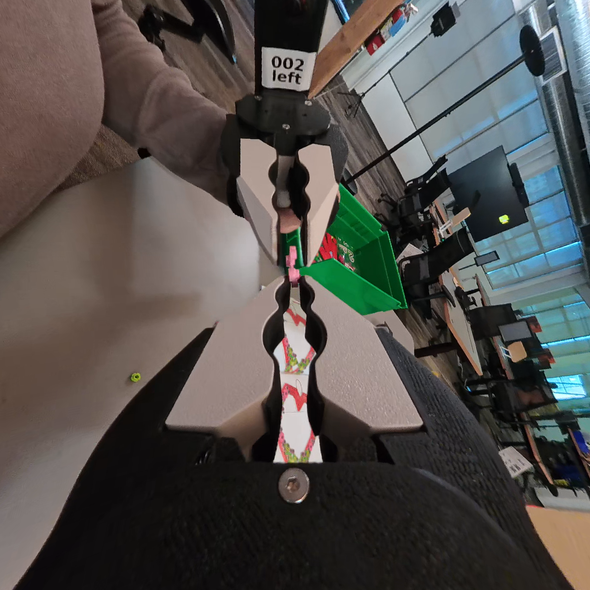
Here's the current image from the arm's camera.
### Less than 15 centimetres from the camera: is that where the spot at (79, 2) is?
No.

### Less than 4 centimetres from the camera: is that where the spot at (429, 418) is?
No.

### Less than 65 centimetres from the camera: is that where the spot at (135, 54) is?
Yes.

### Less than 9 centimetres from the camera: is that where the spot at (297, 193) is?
No.

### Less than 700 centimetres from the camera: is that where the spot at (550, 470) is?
Yes.

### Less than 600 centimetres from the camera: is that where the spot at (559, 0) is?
Yes.

